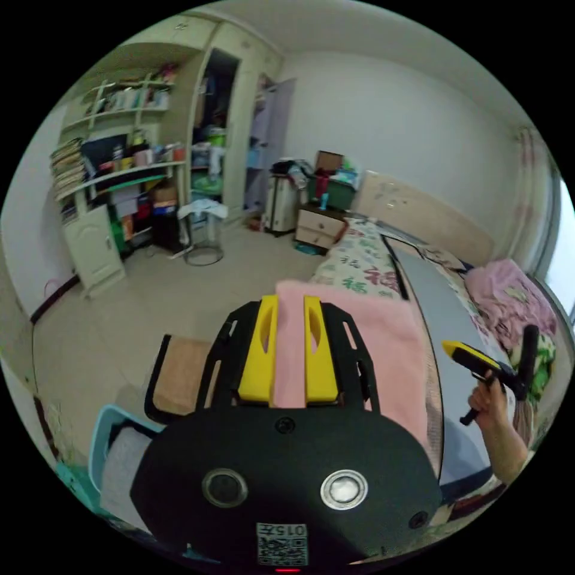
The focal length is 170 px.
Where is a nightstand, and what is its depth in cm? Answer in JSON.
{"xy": [320, 228], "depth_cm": 223.7}
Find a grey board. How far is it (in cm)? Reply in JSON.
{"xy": [438, 290], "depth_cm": 104.3}
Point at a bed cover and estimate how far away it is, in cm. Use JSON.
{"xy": [366, 260], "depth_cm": 117.7}
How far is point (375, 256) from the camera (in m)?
1.288
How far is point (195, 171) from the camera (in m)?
1.773
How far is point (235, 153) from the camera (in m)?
2.008
